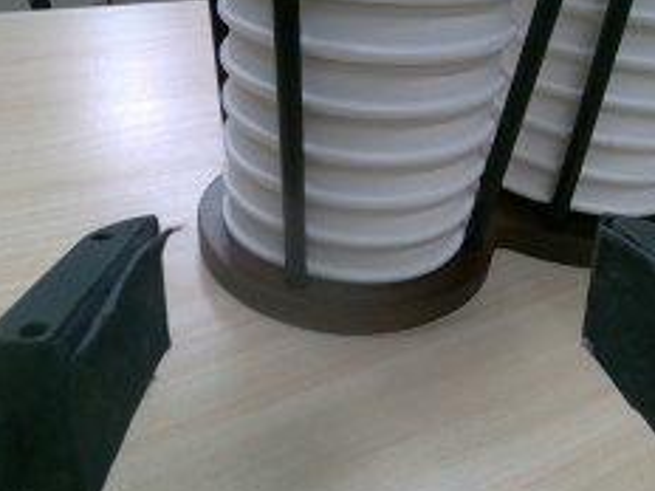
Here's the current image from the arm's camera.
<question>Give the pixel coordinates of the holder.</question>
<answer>(340,292)</answer>
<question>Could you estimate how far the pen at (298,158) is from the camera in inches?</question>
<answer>Not in the image.</answer>
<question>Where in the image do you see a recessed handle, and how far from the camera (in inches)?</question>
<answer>Recessed handle not found.</answer>
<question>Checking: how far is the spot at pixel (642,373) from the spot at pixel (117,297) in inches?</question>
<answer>3</answer>
